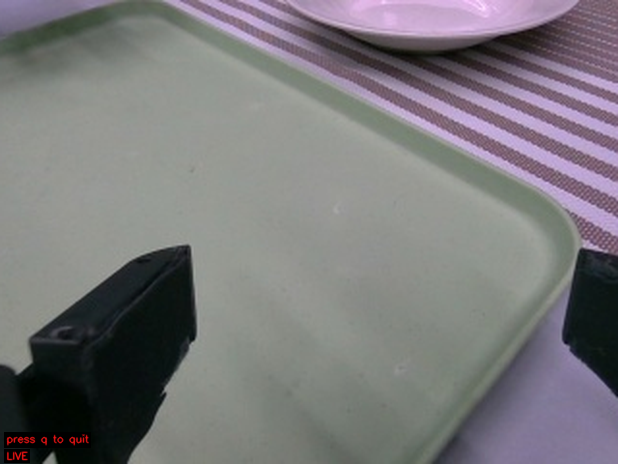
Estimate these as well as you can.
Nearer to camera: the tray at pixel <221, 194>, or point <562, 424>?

point <562, 424>

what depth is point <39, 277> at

around 7.1 inches

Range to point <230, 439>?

around 5.1 inches

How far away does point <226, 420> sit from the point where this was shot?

around 5.3 inches

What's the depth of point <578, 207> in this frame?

around 7.1 inches

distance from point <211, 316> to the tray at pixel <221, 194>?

around 2.6 inches

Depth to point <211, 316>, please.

around 6.3 inches

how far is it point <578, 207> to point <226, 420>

around 6.7 inches

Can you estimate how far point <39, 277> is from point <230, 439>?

around 4.3 inches

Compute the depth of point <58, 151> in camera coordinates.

around 9.4 inches

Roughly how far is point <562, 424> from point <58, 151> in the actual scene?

around 10.4 inches

